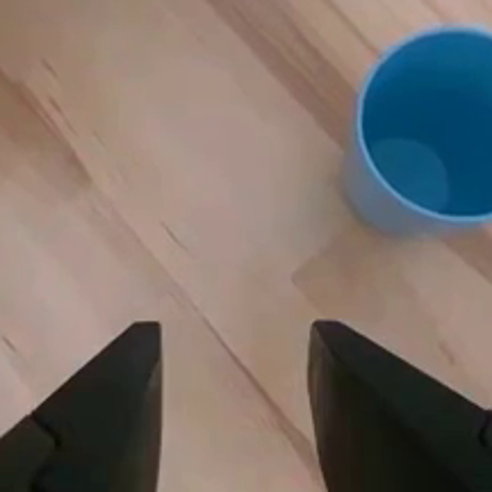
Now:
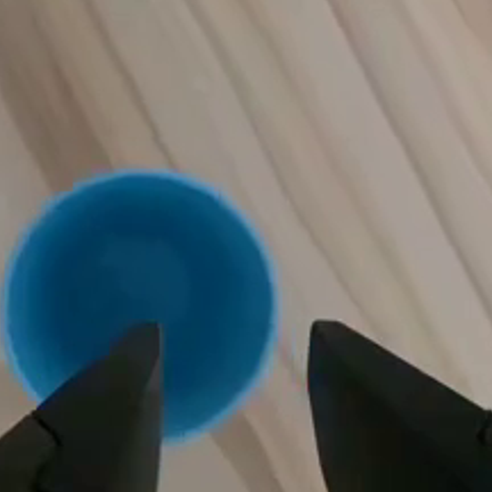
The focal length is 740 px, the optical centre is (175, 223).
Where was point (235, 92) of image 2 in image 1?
[438, 17]
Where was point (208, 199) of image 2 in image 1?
[483, 38]
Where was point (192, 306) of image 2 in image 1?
[451, 182]
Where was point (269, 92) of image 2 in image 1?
[465, 10]
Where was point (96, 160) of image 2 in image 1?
[344, 91]
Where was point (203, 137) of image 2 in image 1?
hidden
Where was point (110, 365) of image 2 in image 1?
on the gripper
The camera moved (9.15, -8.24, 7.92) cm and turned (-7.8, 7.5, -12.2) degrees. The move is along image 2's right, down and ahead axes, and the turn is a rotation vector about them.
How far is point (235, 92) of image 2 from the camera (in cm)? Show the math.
Match in image 1: (438, 17)
Lens distortion: small
Corrected for the turn = (438, 17) rotated by (7.8, -7.5, 12.2) degrees = (390, -33)
Disparity in x = 390 − 235 = 155 px
Pixels from centre = 390 − 175 = 215 px
Depth = (focal length × move right − pixels from centre × move ahead) / disparity = (740 × 9.15 − 215 × 7.92) / 155 = (6771 − 1702.8) / 155 = 5068.2 / 155 = 32.7 cm
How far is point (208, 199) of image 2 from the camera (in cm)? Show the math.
Match in image 1: (483, 38)
Lens distortion: small
Corrected for the turn = (483, 38) rotated by (7.8, -7.5, 12.2) degrees = (426, -1)
Disparity in x = 426 − 208 = 218 px
Pixels from centre = 426 − 175 = 251 px
Depth = (focal length × move right − pixels from centre × move ahead) / disparity = (740 × 9.15 − 251 × 7.92) / 218 = (6771 − 1987.92) / 218 = 4783.08 / 218 = 21.9 cm
